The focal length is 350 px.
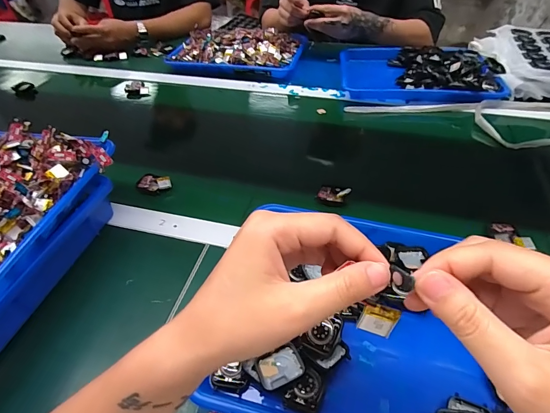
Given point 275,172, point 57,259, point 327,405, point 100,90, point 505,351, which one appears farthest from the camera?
point 275,172

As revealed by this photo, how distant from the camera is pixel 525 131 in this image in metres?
0.680

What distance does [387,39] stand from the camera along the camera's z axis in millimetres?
879

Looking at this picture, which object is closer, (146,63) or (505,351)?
(505,351)

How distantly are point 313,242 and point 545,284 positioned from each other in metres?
0.103

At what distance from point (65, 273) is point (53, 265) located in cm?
3.4

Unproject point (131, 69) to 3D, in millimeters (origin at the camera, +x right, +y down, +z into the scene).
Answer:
(-420, -402, 1025)

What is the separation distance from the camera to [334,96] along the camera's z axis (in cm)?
74.6

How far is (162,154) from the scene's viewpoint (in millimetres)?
1562

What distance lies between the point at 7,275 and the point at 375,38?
2.907 ft

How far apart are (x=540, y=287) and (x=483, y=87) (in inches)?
26.27

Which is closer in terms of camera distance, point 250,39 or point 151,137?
point 250,39

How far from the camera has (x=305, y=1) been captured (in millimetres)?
836

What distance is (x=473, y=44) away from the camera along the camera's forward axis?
0.839m

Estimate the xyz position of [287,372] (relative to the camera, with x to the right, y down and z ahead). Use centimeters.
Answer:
(1.2, 15.4, 32.4)

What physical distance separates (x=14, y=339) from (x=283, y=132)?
51.93 inches

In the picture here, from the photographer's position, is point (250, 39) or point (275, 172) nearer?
point (250, 39)

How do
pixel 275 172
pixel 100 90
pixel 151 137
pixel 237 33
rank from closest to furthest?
pixel 237 33, pixel 100 90, pixel 151 137, pixel 275 172

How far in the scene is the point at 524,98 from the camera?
0.686m

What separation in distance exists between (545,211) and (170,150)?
180.7cm

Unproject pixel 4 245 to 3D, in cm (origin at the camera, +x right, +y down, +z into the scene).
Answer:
(-30.3, 4.4, 39.1)

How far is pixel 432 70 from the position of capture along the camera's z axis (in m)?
0.725

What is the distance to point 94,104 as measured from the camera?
1145 millimetres
